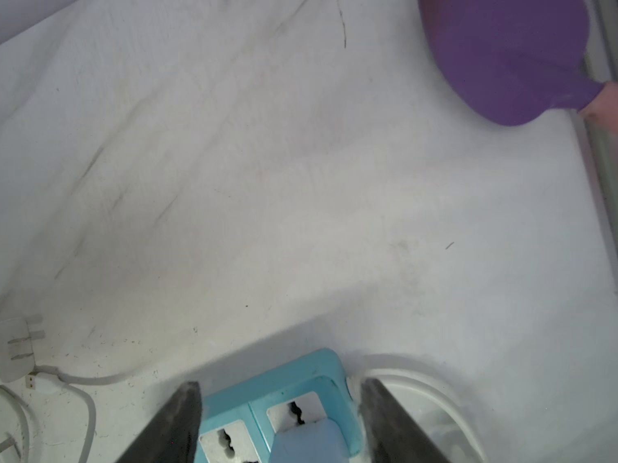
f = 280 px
In this image, the light-blue power strip at [243, 402] sits on the gripper's left.
From the hand camera's perspective, the light-blue power strip at [243, 402] is offset from the gripper centerline by 7.6 cm down.
